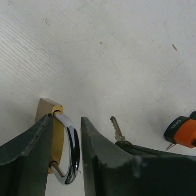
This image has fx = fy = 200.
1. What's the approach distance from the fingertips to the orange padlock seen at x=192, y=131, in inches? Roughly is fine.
2 inches
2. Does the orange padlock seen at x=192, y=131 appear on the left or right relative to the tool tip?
Right
